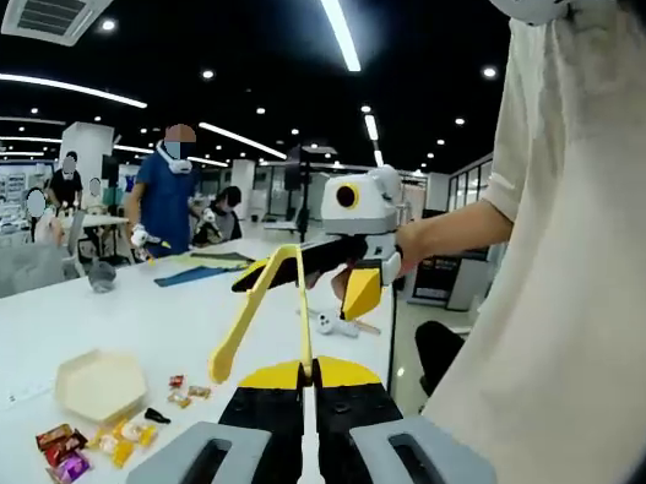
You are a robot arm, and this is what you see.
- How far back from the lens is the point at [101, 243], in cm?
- Around 296.9 cm
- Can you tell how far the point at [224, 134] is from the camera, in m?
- Around 5.008 m
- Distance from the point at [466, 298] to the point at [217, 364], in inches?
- Around 125.5 in
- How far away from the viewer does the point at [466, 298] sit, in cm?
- Around 269.7 cm
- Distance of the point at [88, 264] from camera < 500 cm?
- Yes
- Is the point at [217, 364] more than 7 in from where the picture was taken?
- No
